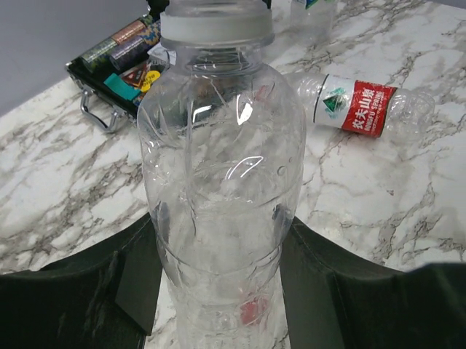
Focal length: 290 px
Operator: the red label at (366,115) broader than 8 cm
Robot: nope
Operator: I'd like the distance from the camera to the red label at (366,115). Reply in plain English.
Robot: Estimated at 33.8 cm.
Operator: Work out how long the red label at (366,115) is. Reply in plain English.
Robot: 6.0 cm.
